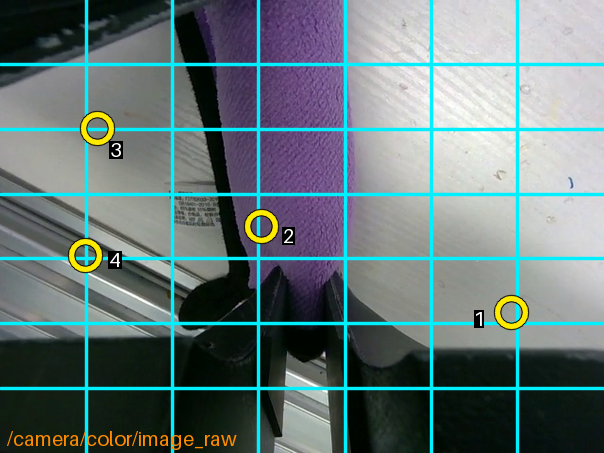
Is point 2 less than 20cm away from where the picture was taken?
yes
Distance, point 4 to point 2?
Best guess: 11.2cm.
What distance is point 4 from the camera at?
Around 18.7cm.
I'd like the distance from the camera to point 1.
Somewhere near 18.1cm.
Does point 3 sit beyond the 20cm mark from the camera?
no
